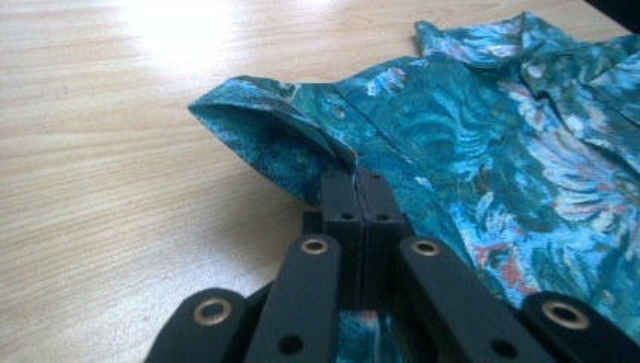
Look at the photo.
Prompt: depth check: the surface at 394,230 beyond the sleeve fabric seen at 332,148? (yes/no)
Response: No

